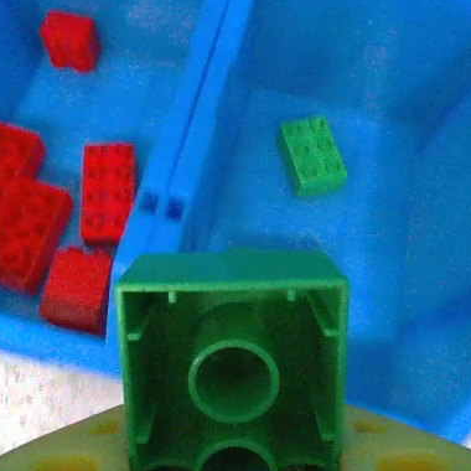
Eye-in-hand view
Q1. Does moving the green brick at (309, 151) a short way to the left in the image take it farther from the green lego at (232, 337)?
a) no b) yes
A1. a

Q2. If the camera fired its flash, would the green lego at (232, 337) catch more of that light than the red lego at (11, 151)?
a) no b) yes
A2. b

Q3. Sorting the green brick at (309, 151) and the red lego at (11, 151) by pixel x in descending order, which comes first, the red lego at (11, 151) or the green brick at (309, 151)?
a) the red lego b) the green brick
A3. b

Q4. If you stuck a marker halfway between the red lego at (11, 151) and the green lego at (232, 337), which side of the marker would the red lego at (11, 151) be on, left or right?
a) left b) right
A4. a

